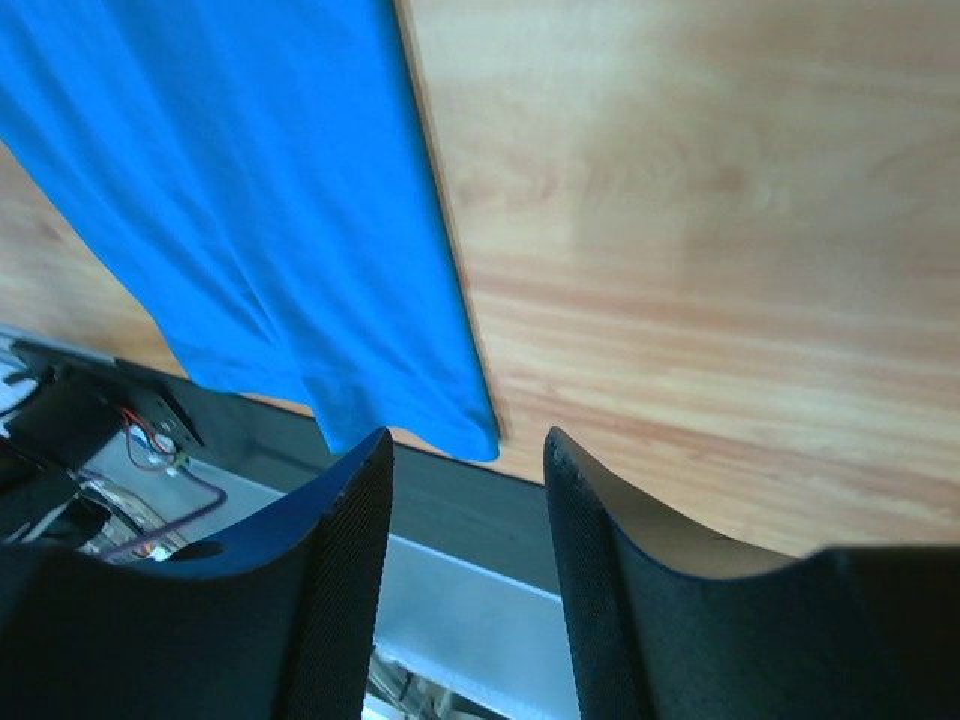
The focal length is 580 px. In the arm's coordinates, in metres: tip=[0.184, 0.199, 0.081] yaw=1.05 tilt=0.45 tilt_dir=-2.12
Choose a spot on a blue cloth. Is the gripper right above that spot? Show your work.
Blue cloth: at (228, 146)
Going straight down, the gripper lands at: (560, 280)
Error right in the image ≈ -0.125 m
Error up in the image ≈ 0.021 m
Image right, in the arm's axes = (cos(yaw), sin(yaw)) = (cos(1.05), sin(1.05)) = (0.498, 0.867)
Image up, in the arm's axes = (-sin(yaw), cos(yaw)) = (-0.867, 0.498)
Move = error right * image right + error up * image up = -0.125 * (0.498, 0.867) + 0.021 * (-0.867, 0.498) = (-0.080, -0.098) m
New position = tip + move = (0.184, 0.199) + (-0.080, -0.098) = (0.104, 0.101) m
Distance to move = sqrt((-0.080)^2 + (-0.098)^2) = 0.127 m
Lined up (within 0.02 m)? 0.127 >= 0.02, so no
